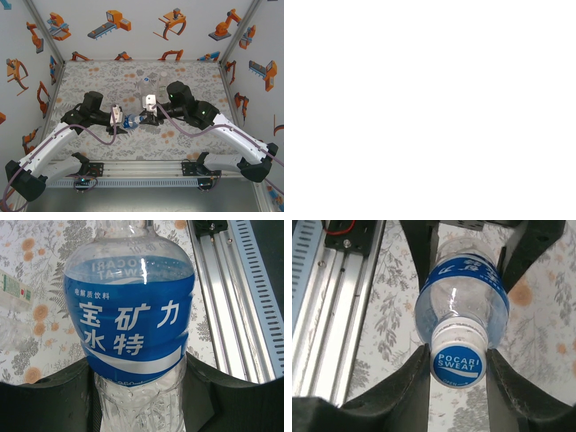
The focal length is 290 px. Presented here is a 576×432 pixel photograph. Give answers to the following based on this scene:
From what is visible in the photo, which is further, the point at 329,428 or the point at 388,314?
the point at 388,314

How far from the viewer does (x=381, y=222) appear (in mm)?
499

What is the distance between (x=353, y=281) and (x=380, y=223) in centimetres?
11.7

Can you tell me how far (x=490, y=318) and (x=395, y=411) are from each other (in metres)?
0.113

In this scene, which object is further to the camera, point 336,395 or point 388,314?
point 388,314

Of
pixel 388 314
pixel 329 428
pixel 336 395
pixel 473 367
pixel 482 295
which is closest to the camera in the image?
pixel 329 428

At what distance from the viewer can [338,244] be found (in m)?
0.468

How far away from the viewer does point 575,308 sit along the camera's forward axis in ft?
1.669

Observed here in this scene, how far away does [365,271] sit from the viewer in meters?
0.476

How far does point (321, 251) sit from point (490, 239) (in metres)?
0.291

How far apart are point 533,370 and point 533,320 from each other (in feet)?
0.290

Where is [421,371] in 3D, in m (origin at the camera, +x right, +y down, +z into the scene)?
(-0.005, 0.017, 0.112)

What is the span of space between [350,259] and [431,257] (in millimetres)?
297

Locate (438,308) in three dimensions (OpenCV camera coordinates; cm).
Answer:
(0.3, -1.1, 17.0)

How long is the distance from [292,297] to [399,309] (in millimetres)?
158

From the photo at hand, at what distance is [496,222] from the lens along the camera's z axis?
200mm

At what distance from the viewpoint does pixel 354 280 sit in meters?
0.469

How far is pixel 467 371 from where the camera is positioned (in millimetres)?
142

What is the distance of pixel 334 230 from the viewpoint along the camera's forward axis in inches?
18.58

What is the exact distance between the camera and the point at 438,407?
43.5cm

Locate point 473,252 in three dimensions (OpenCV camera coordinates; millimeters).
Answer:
(29, -53, 205)

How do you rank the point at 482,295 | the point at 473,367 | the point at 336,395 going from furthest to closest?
the point at 336,395 → the point at 482,295 → the point at 473,367

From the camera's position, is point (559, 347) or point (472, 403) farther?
point (559, 347)
